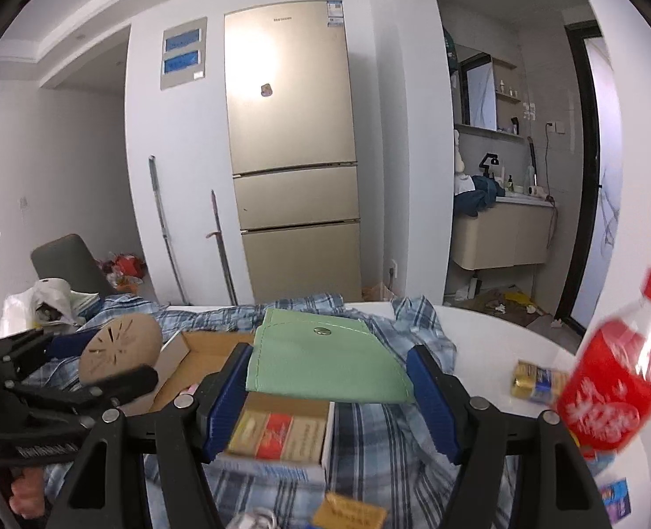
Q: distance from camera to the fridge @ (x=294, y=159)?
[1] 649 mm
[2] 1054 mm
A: [2] 1054 mm
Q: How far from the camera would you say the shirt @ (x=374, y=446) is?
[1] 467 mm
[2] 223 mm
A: [2] 223 mm
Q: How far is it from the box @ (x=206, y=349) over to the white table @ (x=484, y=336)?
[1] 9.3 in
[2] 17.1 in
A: [2] 17.1 in
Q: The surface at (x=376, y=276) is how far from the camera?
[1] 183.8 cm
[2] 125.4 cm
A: [1] 183.8 cm
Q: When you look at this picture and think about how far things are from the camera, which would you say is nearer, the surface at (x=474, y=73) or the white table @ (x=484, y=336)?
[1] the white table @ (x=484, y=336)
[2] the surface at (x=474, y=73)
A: [1] the white table @ (x=484, y=336)
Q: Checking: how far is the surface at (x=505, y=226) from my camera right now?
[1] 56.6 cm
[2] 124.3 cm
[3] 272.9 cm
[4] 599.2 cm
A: [2] 124.3 cm
